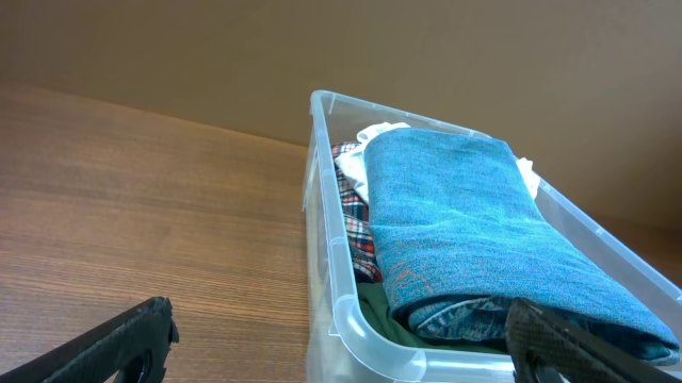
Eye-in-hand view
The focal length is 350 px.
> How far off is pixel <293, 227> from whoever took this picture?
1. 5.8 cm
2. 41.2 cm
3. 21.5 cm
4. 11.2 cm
2
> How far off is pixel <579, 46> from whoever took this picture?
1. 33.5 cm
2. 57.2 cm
2
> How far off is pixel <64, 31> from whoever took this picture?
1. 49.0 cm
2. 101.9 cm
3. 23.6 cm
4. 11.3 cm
1
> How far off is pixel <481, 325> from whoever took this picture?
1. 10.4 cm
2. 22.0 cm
2
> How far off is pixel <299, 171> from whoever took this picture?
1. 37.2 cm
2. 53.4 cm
2
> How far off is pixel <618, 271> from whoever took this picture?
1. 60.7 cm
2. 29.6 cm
2
